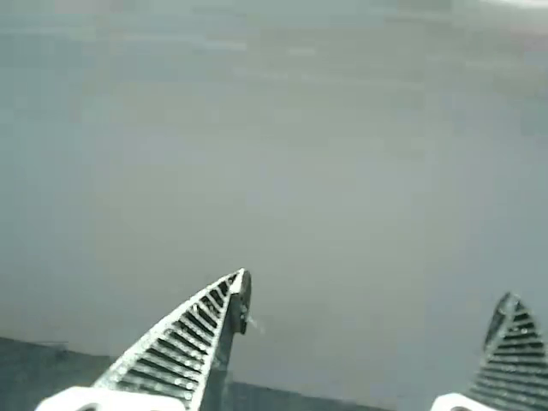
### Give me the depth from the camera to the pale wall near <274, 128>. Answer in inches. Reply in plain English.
The pale wall near <274, 128> sits 9.6 inches from the camera.

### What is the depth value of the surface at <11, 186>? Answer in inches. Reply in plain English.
The photo places the surface at <11, 186> at a depth of 11.4 inches.

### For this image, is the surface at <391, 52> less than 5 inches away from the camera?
No.

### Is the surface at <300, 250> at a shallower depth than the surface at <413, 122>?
No.

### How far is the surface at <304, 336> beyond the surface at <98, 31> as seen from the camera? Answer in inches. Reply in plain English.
Taking the surface at <98, 31> as the reference, the surface at <304, 336> is farther away by 2.8 inches.

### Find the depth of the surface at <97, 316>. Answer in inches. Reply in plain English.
The depth of the surface at <97, 316> is 12.5 inches.

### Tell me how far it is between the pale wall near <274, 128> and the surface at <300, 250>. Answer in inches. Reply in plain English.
Straight-line distance, the pale wall near <274, 128> to the surface at <300, 250>: 3.4 inches.

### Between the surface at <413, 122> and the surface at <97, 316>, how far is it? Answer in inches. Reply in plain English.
A straight line from the surface at <97, 316> to the surface at <413, 122> would be 11.1 inches long.

